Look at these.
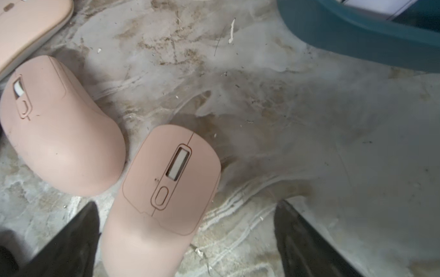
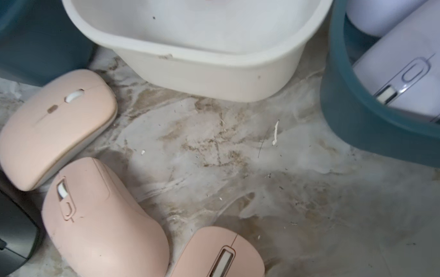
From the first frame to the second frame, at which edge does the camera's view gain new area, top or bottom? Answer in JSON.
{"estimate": "top"}
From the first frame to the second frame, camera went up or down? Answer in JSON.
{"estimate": "up"}
